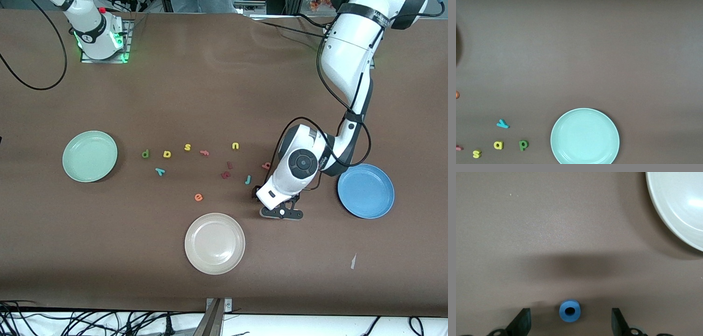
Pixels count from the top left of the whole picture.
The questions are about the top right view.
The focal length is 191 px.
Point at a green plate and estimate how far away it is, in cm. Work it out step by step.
Location: (585, 140)
Opposite edges: (550, 141), (619, 141)
Apparent span = 619 − 550 = 69 px
Real span ≈ 20.0 cm
Depth = focal length × real span ÷ apparent span = 191 × 20.0 ÷ 69 = 55.4 cm
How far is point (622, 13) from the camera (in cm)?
51.6
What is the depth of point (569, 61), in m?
0.541
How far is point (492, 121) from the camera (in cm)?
57.9
